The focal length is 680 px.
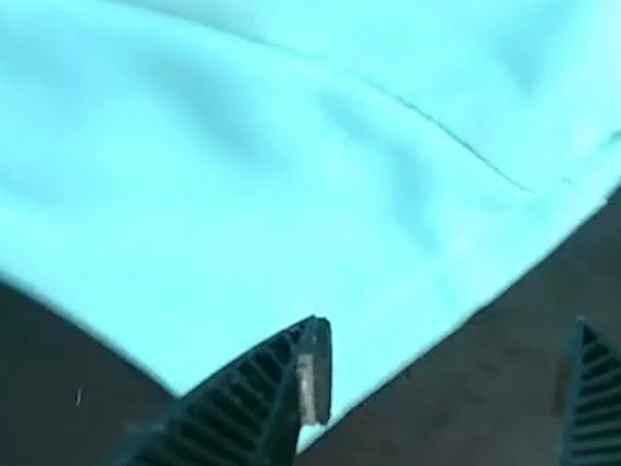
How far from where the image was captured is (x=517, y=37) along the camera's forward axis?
0.469ft

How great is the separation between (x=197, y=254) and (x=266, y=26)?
0.057 meters

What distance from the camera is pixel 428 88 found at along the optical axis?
0.487 ft

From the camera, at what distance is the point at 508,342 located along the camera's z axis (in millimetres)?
174

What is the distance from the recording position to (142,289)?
0.572 ft

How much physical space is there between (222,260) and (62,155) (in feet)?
0.144

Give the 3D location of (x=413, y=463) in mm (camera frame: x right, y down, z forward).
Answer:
(29, 65, 192)

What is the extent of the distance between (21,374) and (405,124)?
0.397 feet

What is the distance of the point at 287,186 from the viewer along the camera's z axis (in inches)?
6.30

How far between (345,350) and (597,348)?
0.248 feet

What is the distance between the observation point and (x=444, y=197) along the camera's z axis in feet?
0.517

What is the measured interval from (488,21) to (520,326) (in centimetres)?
7.5

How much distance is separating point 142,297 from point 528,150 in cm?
10.0

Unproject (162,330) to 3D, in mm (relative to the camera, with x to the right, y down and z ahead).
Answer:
(-38, 25, 179)

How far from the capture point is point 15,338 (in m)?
0.183

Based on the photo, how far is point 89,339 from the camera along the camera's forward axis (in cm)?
18.2

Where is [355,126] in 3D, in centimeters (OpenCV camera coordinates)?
(1.0, -2.4, 15.2)

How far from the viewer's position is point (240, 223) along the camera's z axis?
16.5 cm
